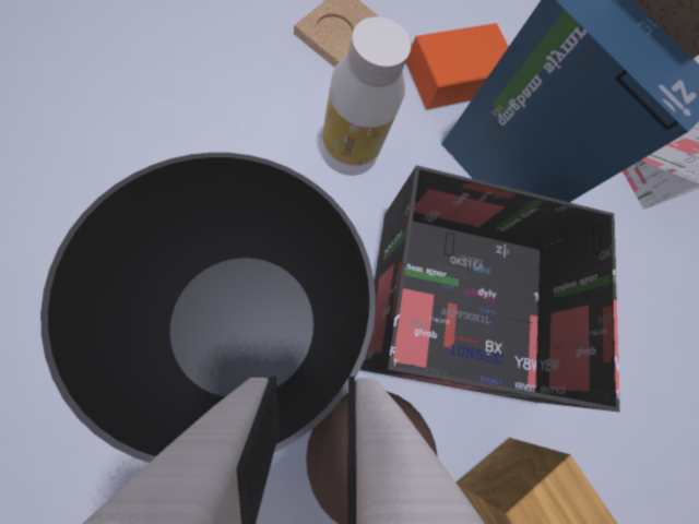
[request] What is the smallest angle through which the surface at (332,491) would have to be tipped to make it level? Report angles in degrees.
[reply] 49
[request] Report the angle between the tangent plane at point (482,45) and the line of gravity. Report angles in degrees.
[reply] 90
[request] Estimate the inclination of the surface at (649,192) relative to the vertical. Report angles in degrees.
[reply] 0
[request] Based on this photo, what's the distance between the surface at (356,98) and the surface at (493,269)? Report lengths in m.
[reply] 0.15
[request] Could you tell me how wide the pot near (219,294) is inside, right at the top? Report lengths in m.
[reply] 0.12
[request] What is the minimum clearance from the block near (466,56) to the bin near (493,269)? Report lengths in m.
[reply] 0.10
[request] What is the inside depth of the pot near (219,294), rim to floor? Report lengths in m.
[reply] 0.10
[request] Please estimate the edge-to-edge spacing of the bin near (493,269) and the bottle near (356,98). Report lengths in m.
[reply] 0.03
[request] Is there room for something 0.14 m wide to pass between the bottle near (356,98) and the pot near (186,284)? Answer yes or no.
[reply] No.
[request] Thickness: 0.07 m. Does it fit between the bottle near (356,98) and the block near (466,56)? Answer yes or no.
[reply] No.
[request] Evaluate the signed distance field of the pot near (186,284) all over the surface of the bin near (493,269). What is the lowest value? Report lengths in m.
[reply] 0.02
